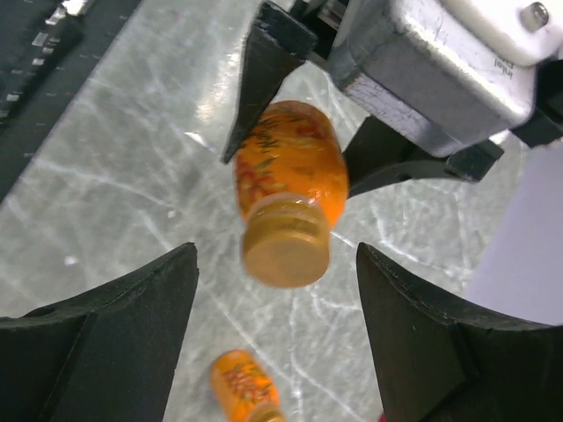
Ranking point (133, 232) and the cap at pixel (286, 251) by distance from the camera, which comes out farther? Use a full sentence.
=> Between the cap at pixel (286, 251) and point (133, 232), the one that lies farther from the camera is point (133, 232).
